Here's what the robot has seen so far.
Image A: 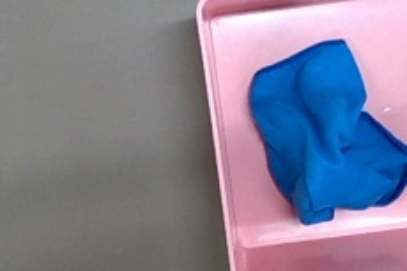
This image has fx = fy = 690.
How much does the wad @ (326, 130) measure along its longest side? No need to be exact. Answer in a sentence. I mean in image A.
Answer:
From one end to the other, the wad @ (326, 130) is roughly 148mm.
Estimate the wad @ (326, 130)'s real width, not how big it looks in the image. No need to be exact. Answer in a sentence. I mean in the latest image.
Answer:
The physical width of the wad @ (326, 130) comes out to 95mm.
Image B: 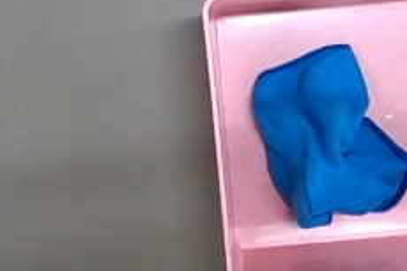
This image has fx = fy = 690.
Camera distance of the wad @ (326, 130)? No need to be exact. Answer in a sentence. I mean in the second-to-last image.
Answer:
Judging by eye, the wad @ (326, 130) is 556mm from the camera.
